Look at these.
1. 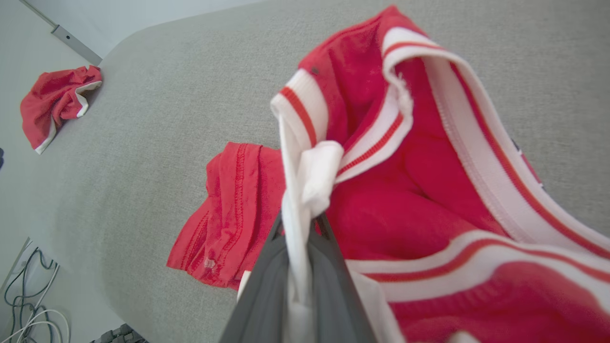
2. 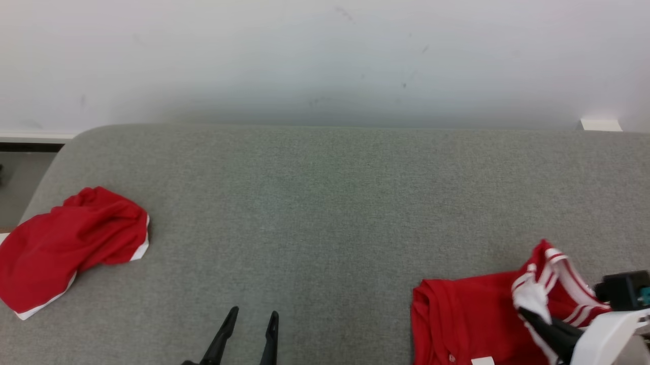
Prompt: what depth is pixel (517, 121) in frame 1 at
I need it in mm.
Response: about 155 mm

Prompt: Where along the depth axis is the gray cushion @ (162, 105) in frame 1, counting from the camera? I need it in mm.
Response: about 329 mm

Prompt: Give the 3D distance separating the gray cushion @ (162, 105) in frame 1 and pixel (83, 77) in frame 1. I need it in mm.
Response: about 220 mm

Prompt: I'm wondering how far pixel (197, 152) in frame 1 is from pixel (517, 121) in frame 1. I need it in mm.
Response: about 285 mm

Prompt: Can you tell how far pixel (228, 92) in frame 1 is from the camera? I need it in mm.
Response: about 285 mm

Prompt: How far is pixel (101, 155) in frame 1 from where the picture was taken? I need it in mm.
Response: about 346 mm

